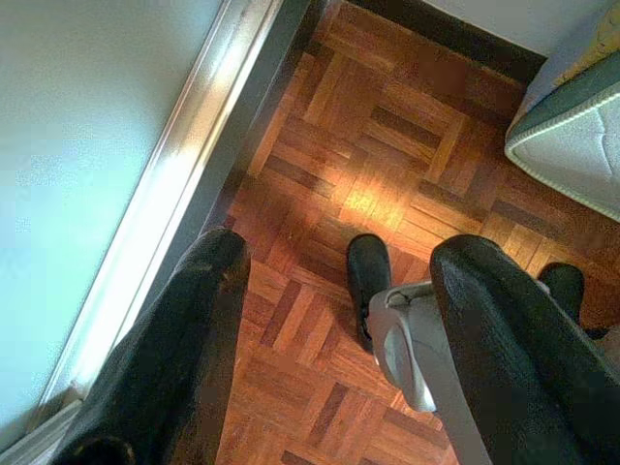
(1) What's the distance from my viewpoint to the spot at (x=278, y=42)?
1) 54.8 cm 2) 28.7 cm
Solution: 1
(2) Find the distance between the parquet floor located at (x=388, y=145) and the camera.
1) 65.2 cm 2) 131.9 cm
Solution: 1
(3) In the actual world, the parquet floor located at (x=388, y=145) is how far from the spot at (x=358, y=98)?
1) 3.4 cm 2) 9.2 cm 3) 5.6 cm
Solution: 2
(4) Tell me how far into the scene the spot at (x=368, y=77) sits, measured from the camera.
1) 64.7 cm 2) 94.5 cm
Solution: 1
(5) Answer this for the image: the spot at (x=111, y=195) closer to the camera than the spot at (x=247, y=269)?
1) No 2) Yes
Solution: 1
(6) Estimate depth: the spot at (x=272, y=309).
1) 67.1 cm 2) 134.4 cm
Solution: 1
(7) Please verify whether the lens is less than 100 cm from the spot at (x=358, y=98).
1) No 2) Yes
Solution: 2
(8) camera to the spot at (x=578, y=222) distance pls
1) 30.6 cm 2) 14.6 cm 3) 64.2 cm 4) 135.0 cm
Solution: 3
